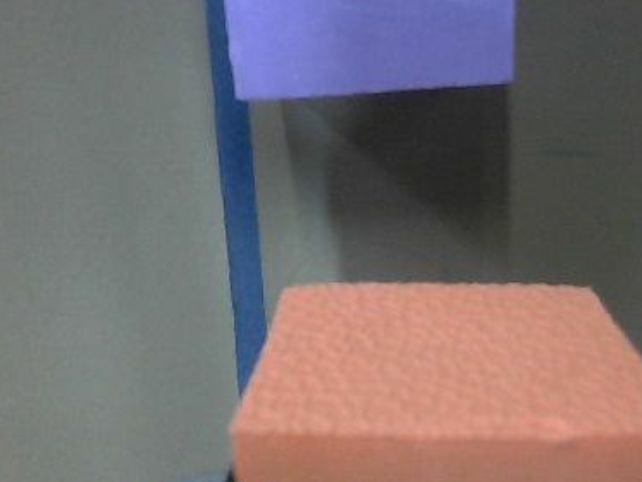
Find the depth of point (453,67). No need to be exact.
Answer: Roughly 6 inches.
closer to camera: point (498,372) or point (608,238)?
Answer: Point (498,372).
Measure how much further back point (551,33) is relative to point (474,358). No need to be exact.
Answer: Roughly 4 inches.
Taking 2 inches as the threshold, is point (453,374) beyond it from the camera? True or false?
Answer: True.
